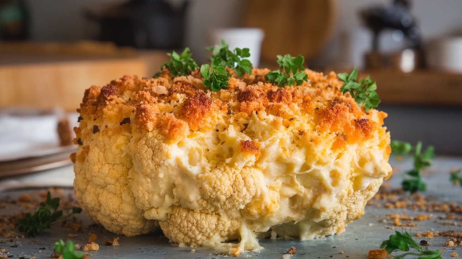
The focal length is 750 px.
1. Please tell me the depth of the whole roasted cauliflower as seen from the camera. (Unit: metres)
0.419 m
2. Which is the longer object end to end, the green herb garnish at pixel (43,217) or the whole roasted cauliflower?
the whole roasted cauliflower
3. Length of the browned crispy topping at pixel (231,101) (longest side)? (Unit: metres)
0.176 m
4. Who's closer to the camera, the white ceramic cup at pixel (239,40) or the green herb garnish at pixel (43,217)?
the green herb garnish
